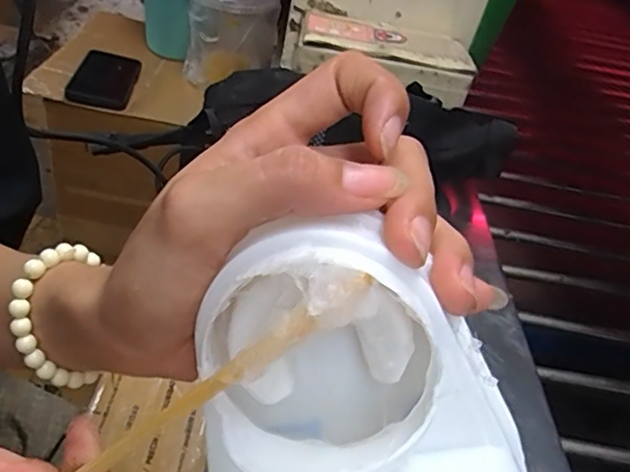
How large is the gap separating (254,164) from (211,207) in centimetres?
1.6

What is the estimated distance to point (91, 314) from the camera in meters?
0.186

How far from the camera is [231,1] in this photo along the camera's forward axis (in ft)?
2.506

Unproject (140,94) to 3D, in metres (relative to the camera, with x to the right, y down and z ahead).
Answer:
(-0.275, -0.224, 0.878)

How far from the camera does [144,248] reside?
0.532 feet

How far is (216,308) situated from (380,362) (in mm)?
53

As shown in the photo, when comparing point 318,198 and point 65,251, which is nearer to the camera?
point 318,198

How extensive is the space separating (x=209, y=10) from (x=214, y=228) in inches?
27.99

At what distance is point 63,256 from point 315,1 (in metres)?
0.554

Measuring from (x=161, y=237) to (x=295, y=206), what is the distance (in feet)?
0.127

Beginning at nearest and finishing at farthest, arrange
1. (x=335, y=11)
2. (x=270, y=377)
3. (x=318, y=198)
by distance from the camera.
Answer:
(x=318, y=198)
(x=270, y=377)
(x=335, y=11)

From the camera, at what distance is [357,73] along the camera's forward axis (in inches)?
7.00

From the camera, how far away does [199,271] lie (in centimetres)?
16.0

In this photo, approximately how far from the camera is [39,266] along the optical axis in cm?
21.8

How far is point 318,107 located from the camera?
0.182 metres

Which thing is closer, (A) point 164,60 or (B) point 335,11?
(B) point 335,11

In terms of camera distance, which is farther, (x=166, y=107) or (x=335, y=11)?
(x=166, y=107)

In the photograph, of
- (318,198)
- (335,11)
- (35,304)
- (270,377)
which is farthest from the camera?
(335,11)

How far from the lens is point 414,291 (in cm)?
15.4

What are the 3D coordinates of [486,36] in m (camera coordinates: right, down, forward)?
(0.200, -0.234, 0.679)

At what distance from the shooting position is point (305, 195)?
152mm

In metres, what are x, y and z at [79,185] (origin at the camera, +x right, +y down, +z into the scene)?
(-0.349, -0.075, 0.821)

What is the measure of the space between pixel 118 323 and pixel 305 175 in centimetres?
7.9
